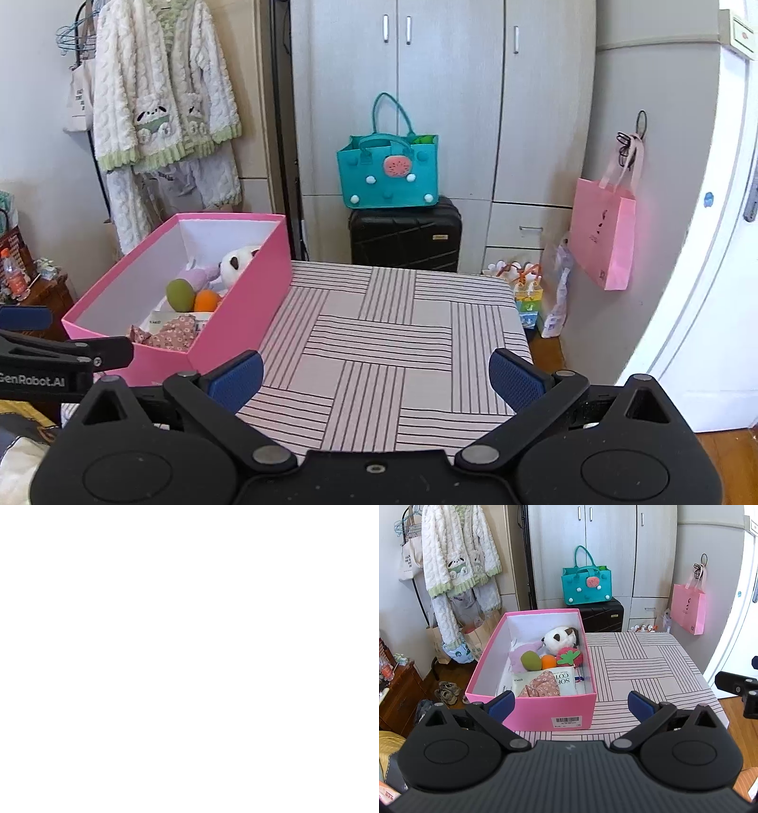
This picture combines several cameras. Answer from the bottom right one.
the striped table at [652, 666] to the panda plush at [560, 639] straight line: 250 millimeters.
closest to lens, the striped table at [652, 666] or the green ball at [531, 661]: The green ball.
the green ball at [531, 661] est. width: 42 millimeters.
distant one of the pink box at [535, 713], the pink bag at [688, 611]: The pink bag.
